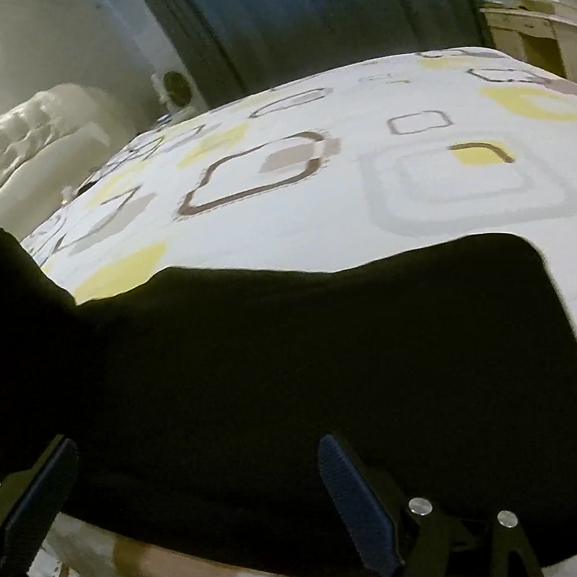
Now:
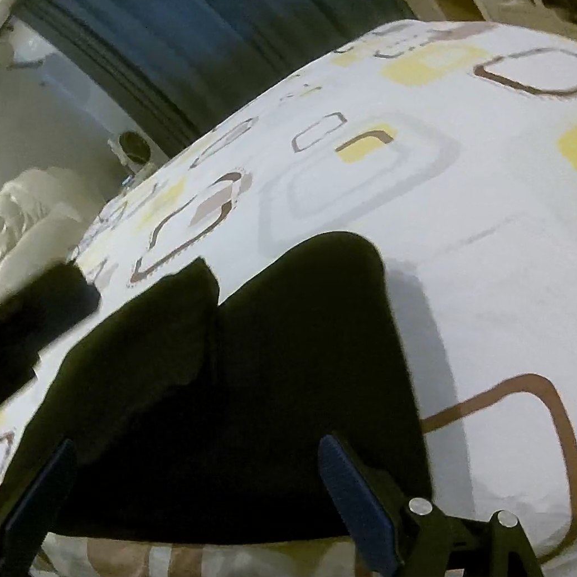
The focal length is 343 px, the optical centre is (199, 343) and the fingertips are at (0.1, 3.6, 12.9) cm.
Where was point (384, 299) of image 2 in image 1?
[570, 324]
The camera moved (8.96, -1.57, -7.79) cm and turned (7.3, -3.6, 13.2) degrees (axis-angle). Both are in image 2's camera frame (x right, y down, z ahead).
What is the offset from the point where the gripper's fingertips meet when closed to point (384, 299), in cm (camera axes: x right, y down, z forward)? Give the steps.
In image 1: (570, 324)
Lens distortion: too large to triangulate
Depth ≈ 16.3 cm
Right of the camera ≈ 9.9 cm
Down from the camera ≈ -2.3 cm
From the fingertips = (right, down, depth) - fingertips = (9.9, -2.3, 16.3) - (0.1, 3.6, 12.9) = (9.8, -5.9, 3.4) cm
Between the fingers? no
